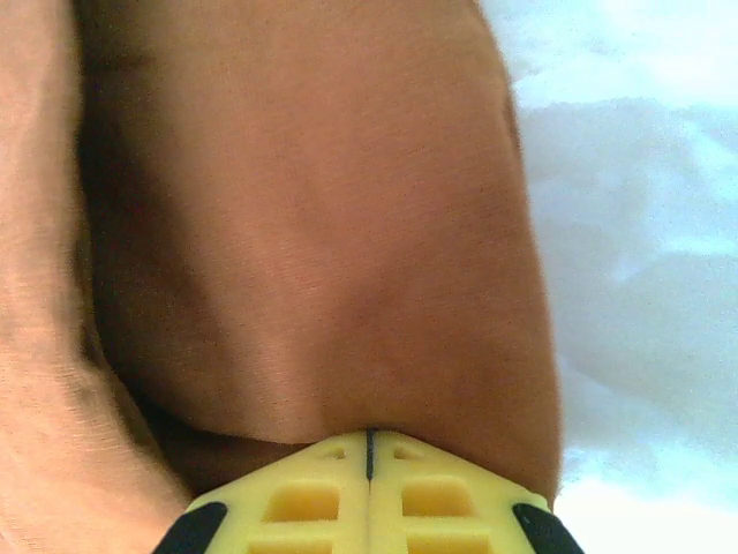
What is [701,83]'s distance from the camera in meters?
0.067

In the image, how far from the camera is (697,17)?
66 millimetres

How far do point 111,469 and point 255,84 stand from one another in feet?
0.247

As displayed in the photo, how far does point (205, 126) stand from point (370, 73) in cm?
3.2

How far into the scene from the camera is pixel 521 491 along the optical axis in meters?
0.066

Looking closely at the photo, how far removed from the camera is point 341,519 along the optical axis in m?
0.060

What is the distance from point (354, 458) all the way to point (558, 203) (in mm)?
56

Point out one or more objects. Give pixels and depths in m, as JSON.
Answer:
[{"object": "pants", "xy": [313, 266], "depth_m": 0.083}]

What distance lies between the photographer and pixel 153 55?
0.270ft

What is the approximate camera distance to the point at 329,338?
0.085 meters

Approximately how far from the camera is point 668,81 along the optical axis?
0.069m

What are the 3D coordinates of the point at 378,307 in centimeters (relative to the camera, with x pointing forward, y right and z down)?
(8.3, 0.2, 0.5)

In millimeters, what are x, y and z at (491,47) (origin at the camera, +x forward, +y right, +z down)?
(72, 20, -37)

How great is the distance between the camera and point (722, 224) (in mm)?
70

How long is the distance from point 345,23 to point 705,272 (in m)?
0.071

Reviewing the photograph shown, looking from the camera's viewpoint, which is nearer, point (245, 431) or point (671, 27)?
point (671, 27)
